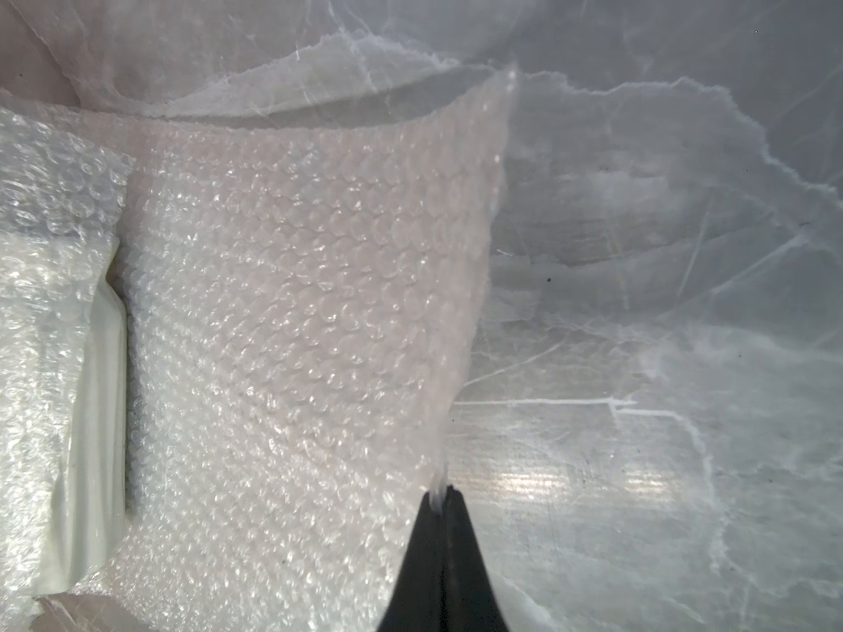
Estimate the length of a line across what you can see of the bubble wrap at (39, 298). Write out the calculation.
True size ≈ 22.6 cm
Edge pixels: (39, 122), (39, 564)
Size in pixels = 564 − 122 = 442 px
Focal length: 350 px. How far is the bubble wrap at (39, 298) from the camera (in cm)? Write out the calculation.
Depth = focal length × true size ÷ size in pixels = 350 × 22.6 ÷ 442 = 17.9 cm
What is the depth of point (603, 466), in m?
0.14
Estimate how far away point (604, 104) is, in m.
0.12
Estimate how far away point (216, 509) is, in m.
0.18
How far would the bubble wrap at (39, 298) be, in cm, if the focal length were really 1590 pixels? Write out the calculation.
Depth = focal length × true size ÷ size in pixels = 1590 × 22.6 ÷ 442 = 81.3 cm
